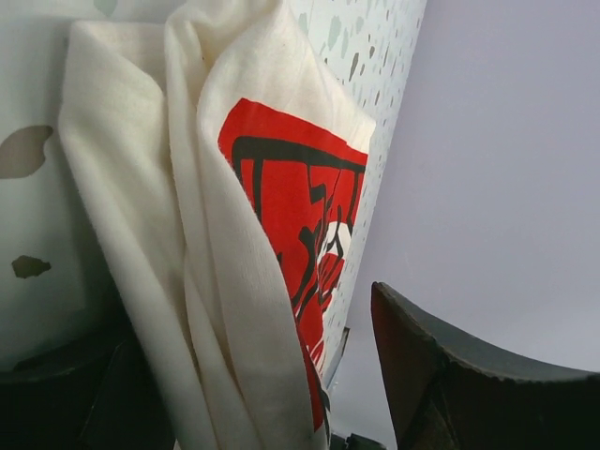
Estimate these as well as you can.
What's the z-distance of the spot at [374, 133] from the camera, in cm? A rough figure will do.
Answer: roughly 47 cm
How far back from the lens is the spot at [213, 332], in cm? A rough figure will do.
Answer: roughly 10 cm
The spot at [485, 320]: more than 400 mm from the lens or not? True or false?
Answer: true
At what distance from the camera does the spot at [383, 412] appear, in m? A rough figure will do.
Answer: roughly 0.88 m
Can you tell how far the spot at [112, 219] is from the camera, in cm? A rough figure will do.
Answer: roughly 8 cm
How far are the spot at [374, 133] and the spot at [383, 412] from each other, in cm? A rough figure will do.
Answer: roughly 71 cm
